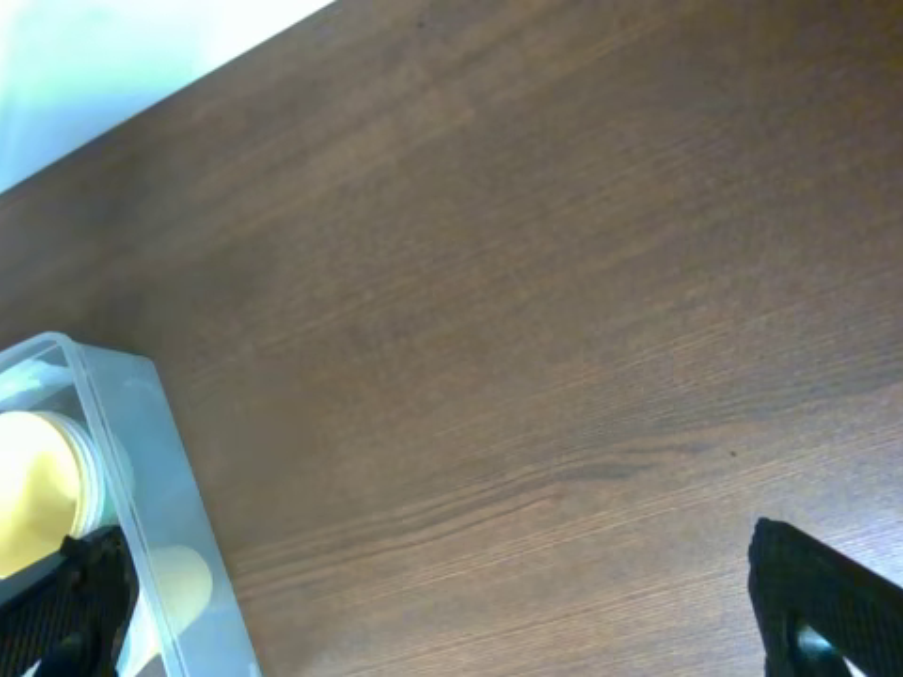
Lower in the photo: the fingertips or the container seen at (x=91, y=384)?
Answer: The fingertips.
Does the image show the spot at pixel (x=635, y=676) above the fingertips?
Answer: No.
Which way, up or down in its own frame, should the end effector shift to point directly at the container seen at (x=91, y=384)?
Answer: Down.
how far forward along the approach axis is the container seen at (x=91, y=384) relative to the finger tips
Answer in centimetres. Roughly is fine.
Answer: 29 centimetres.
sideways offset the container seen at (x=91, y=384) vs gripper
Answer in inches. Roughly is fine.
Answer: Left: 9 inches.
